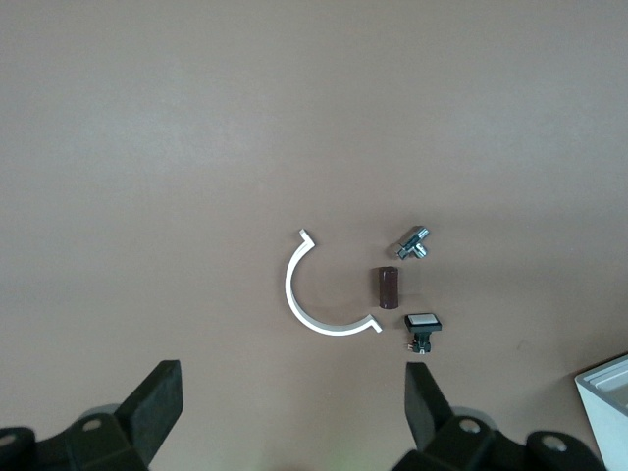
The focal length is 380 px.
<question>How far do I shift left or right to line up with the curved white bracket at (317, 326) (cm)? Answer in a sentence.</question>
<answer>The lateral shift required before the jaws line up with the curved white bracket at (317, 326) is 1.0 cm to the right.</answer>
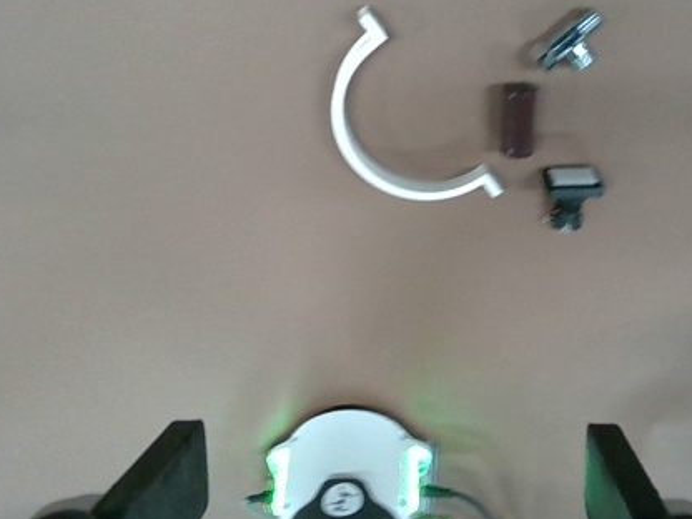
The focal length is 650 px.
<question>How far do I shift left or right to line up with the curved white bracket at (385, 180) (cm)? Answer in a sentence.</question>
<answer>The lateral shift required before the jaws line up with the curved white bracket at (385, 180) is 3.6 cm to the left.</answer>
